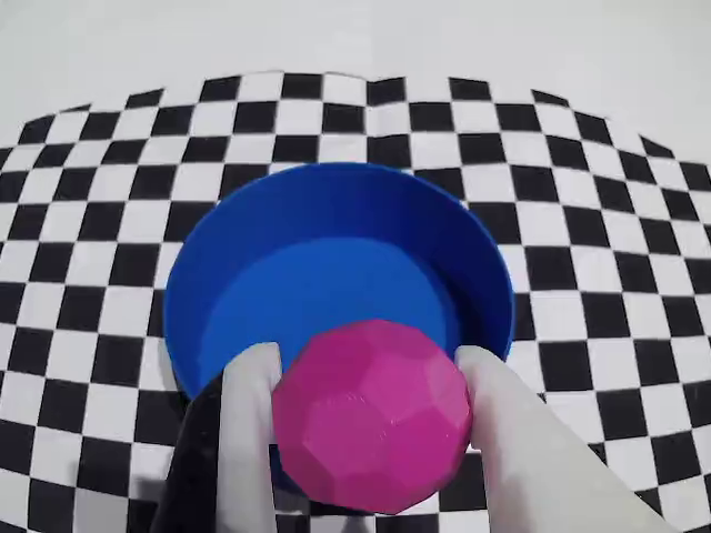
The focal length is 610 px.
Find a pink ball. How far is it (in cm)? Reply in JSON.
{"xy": [371, 405], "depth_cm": 9.2}
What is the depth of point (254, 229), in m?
0.21
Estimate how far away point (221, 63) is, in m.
0.28
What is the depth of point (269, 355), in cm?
11.4
